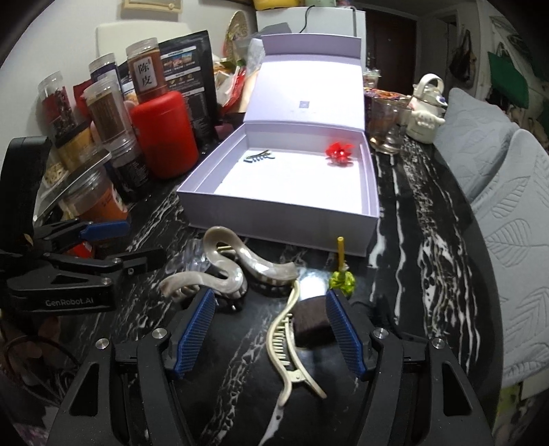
**Question:** am i right that the yellow stick at (341, 276) is further from camera than the red flower clip at (338, 152)
Return a boolean.
**Answer:** False

**Question:** The blue comb clip at (258, 157) and the open lilac box at (274, 208): which of them is farther from the lens?
**Answer:** The blue comb clip.

**Question:** Which lies at a shorter distance from the camera: the white teapot at (426, 110) or the red canister at (164, 133)?
**Answer:** The red canister.

**Question:** How far does the red canister at (164, 133) sit from the white teapot at (426, 110)?
**Answer:** Roughly 22.3 in.

**Question:** Quick one: depth of the brown block at (313, 321)?
**Answer:** Roughly 5.5 in.

**Question:** camera to the cream banana clip at (288, 346) distance pls
**Answer:** Roughly 5.8 in.

**Question:** How far off is the blue comb clip at (258, 157) from the spot at (167, 362)?
**Answer:** Roughly 13.9 in.

**Question:** What depth would a depth sensor at the camera report for the spot at (416, 351)?
**Answer:** Roughly 2.5 in.

